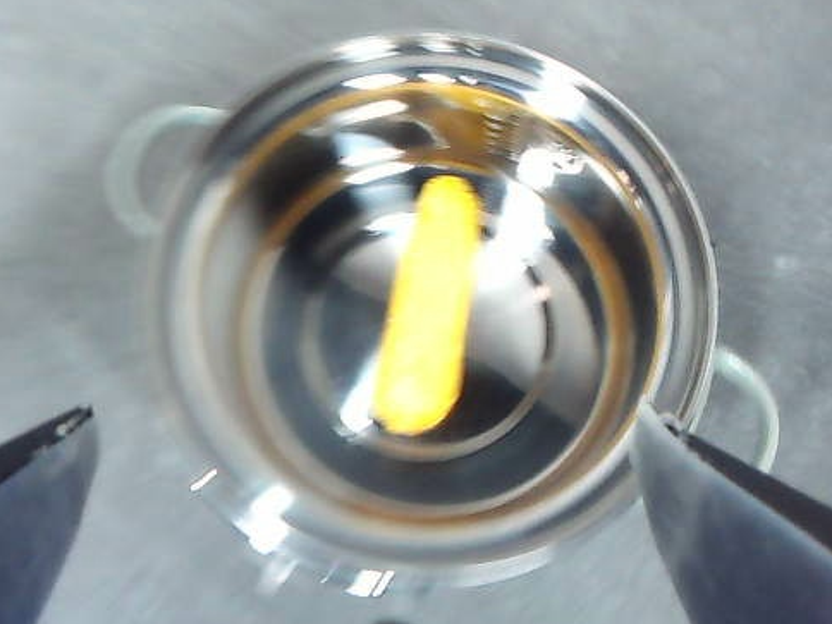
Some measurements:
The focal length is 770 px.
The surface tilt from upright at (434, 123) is 9 degrees.
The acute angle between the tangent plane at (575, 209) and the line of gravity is 11 degrees.
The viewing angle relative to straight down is 14 degrees.
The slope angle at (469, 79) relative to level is 36 degrees.
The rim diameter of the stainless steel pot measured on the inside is 21.3 centimeters.
